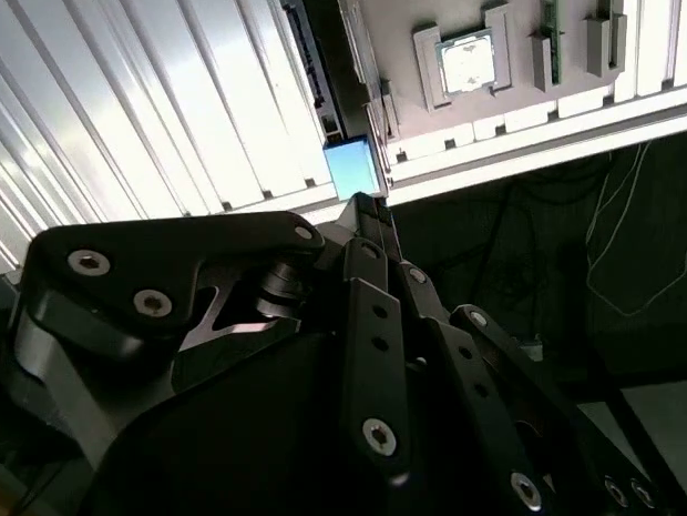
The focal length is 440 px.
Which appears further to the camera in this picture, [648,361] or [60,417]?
[648,361]

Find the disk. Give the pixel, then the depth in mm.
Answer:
[350, 169], 201 mm

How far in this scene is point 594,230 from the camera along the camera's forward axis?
4.384 feet

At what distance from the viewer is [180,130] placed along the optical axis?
14.04 inches

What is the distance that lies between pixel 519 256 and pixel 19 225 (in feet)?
4.285

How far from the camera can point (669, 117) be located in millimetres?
335

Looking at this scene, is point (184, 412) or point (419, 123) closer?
point (184, 412)

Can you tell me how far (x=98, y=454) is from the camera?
0.207 ft

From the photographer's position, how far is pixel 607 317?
1.513 meters

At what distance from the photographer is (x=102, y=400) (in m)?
0.066

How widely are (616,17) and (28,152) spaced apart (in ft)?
1.511

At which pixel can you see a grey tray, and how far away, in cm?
[428,118], 33.5 cm

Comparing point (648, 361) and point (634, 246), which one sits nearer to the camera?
point (634, 246)

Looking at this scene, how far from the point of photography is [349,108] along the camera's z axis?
0.189 metres

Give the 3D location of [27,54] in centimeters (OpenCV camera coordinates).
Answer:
(-24.2, -15.6, 32.9)

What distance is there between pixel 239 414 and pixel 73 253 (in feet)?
0.127

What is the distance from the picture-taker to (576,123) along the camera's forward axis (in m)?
0.340

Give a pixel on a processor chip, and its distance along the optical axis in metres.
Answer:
(467,62), 0.301 metres

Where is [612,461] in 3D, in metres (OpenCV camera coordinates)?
(0.056, 0.042, 0.091)

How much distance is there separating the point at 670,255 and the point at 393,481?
167.4 centimetres
